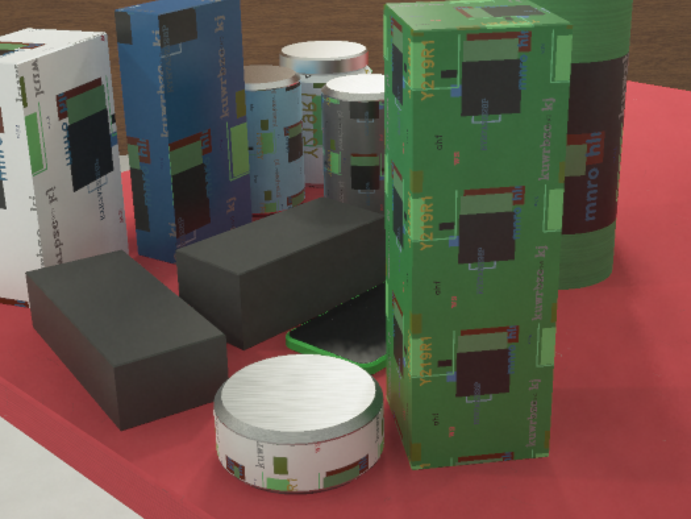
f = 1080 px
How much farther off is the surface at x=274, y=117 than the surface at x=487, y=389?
32 centimetres.
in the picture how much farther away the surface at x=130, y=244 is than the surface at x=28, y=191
14 centimetres.
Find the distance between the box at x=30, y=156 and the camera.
67 centimetres.
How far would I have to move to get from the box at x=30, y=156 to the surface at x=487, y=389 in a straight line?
33 centimetres.
